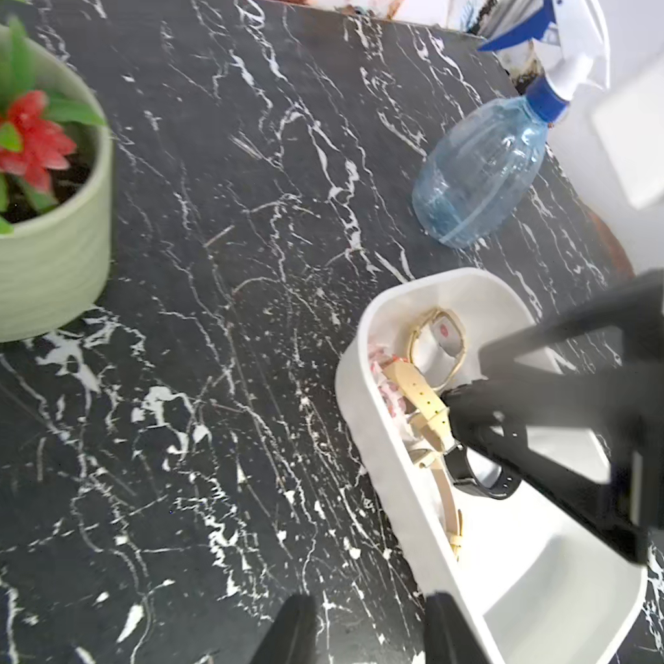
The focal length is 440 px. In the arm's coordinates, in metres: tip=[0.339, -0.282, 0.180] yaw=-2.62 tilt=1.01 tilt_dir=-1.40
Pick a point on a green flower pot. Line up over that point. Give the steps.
Green flower pot: at (9, 285)
Spot straight below the gripper: (223, 605)
Error right in the image ≈ -0.113 m
Error up in the image ≈ 0.111 m
Image right, in the arm's axes = (cos(yaw), sin(yaw)) = (cos(-2.62), sin(-2.62)) = (-0.867, -0.498)
Image up, in the arm's axes = (-sin(yaw), cos(yaw)) = (0.498, -0.867)
Move = error right * image right + error up * image up = -0.113 * (-0.867, -0.498) + 0.111 * (0.498, -0.867) = (0.153, -0.040) m
Goal = tip + move = (0.339, -0.282) + (0.153, -0.040) = (0.492, -0.322) m
Distance to move = sqrt(0.153^2 + (-0.040)^2) = 0.158 m
Lined up to begin with (within 0.02 m)? 0.158 >= 0.02, so no
